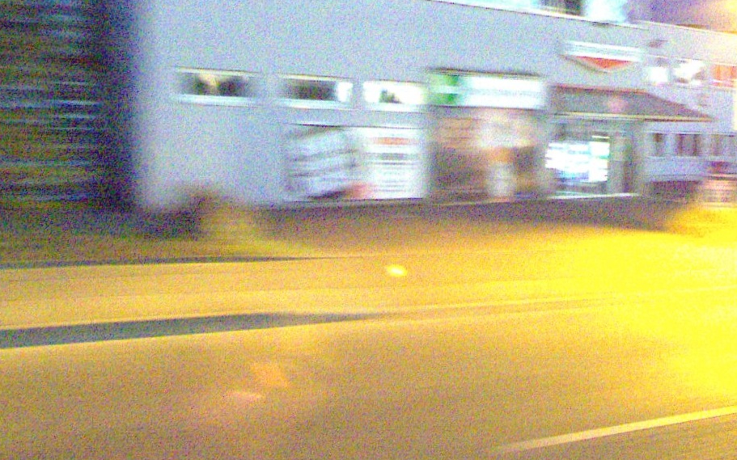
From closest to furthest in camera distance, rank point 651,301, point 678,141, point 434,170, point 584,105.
point 651,301, point 434,170, point 584,105, point 678,141

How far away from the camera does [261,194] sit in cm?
1915

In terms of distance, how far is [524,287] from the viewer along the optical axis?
9.17 m

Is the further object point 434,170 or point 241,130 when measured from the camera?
point 434,170

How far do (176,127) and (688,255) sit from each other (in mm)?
11472

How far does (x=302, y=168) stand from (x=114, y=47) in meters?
5.32

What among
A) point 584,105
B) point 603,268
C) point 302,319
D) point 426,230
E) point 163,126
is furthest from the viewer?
point 584,105

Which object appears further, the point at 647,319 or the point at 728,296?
the point at 728,296

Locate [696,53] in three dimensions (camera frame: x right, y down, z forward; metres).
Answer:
(14.52, -7.54, 33.23)

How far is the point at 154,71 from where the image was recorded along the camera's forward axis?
1785cm

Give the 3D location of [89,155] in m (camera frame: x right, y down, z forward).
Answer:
(-5.99, -1.62, 19.16)

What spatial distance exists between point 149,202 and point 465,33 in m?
8.90

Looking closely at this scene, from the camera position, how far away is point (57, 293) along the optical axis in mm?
8332

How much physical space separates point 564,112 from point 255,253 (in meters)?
15.9

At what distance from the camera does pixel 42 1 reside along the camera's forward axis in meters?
19.6

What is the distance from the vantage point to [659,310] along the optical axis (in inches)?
317

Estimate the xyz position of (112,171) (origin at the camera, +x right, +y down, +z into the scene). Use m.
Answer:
(-6.20, -1.43, 21.49)

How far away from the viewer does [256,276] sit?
9220mm

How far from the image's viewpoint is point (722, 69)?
34.2 m

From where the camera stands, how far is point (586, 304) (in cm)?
843

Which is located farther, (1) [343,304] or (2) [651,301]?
(2) [651,301]

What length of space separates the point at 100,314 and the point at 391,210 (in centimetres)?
1292

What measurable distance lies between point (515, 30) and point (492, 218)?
6447 millimetres
